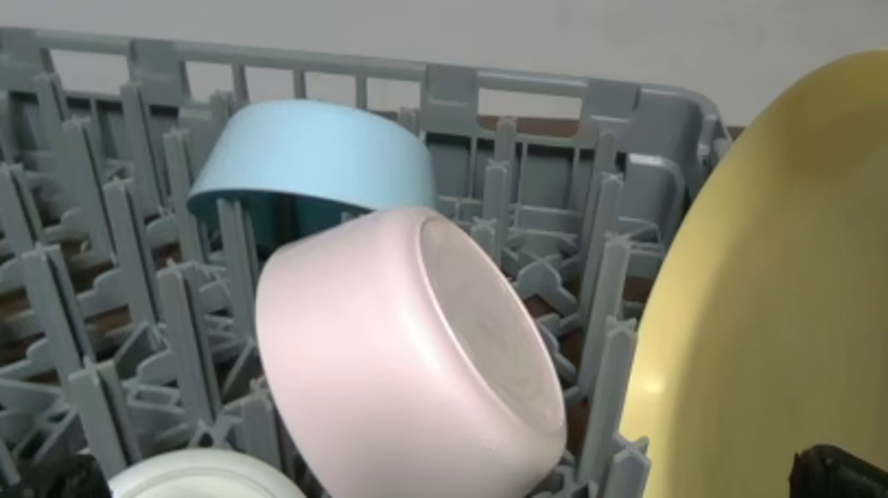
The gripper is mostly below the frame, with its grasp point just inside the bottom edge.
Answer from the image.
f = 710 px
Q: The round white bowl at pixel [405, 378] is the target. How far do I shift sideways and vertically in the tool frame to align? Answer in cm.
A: Left by 0.9 centimetres, then down by 3.7 centimetres.
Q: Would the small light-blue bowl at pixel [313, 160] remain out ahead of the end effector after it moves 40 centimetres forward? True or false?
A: False.
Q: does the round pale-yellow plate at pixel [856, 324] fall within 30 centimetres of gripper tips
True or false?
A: True.
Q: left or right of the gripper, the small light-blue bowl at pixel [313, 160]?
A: Left.
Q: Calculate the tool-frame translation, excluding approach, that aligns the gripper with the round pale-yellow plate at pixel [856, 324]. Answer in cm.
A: Right by 11.9 centimetres, then down by 3.9 centimetres.
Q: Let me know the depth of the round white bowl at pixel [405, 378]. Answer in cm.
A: 17.6 centimetres.
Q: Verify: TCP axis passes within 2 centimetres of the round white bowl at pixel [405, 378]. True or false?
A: False.
